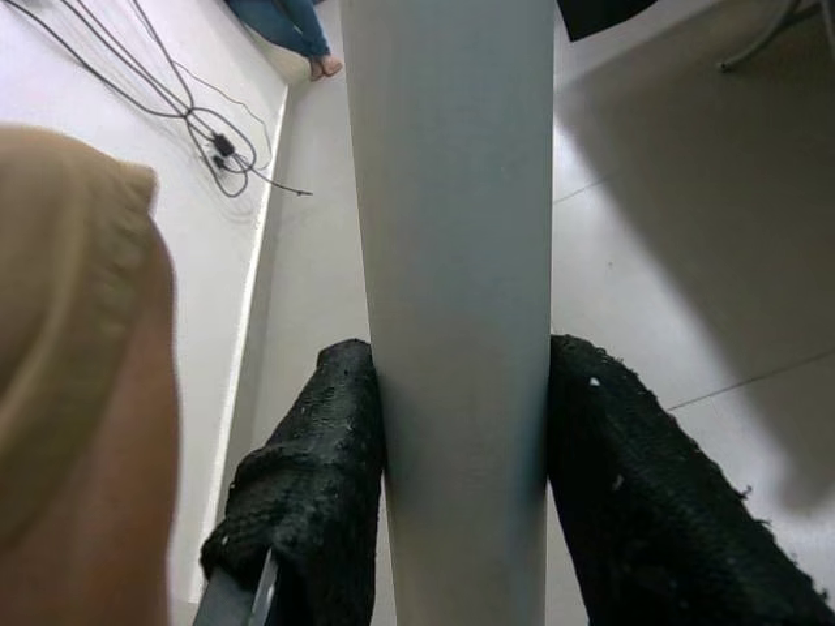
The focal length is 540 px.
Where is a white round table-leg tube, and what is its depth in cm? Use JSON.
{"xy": [450, 77], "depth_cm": 6.9}
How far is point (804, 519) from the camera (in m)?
0.655
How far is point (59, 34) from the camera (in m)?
1.146
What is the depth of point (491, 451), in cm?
8.2
